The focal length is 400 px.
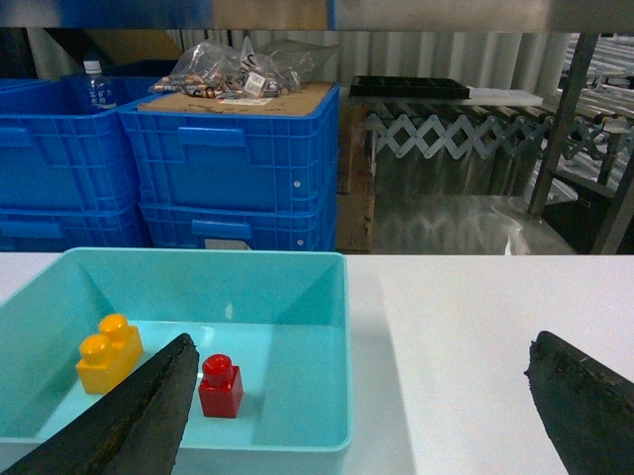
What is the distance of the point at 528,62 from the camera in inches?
76.09

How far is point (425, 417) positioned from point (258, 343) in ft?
0.644

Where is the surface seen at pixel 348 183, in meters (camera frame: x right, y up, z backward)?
(0.068, 0.171, -1.069)

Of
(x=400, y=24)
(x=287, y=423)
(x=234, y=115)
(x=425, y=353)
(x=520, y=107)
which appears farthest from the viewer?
(x=520, y=107)

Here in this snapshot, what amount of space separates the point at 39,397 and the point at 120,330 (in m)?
0.098

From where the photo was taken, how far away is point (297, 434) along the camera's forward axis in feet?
1.173

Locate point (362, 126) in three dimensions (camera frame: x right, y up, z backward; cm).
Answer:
(11.4, 35.3, -115.7)

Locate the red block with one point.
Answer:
[220, 387]

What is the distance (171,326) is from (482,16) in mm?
921

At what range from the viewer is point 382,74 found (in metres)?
1.986

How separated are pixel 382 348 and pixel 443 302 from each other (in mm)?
131

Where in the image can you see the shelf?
(446, 15)

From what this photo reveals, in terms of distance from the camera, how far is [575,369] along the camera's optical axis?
8.2cm

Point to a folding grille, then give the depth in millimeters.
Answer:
(446,130), 1486 millimeters

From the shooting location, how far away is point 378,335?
1.563 ft

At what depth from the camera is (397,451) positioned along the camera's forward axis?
0.349m

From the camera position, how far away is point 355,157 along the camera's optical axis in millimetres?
1089

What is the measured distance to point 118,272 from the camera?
0.456 metres

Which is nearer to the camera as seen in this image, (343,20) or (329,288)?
(329,288)

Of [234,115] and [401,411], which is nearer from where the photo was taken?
[401,411]
